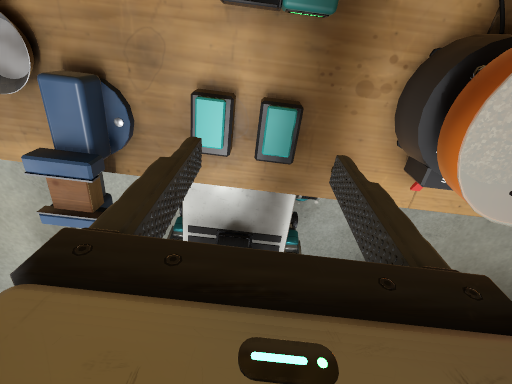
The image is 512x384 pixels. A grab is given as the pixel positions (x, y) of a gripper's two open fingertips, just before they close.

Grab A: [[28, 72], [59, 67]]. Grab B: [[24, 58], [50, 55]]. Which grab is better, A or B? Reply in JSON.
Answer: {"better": "B", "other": "blocked"}

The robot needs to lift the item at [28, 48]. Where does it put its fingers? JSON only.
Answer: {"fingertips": [[13, 44], [51, 45]]}

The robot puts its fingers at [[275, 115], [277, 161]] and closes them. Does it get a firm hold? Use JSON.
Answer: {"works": false, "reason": "finger_hits_object"}

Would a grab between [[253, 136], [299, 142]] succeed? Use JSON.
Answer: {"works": true}

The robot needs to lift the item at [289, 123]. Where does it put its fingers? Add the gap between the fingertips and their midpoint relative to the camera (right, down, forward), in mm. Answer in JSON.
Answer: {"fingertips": [[253, 129], [302, 135]], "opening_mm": 90, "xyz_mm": [40, -108, 491]}

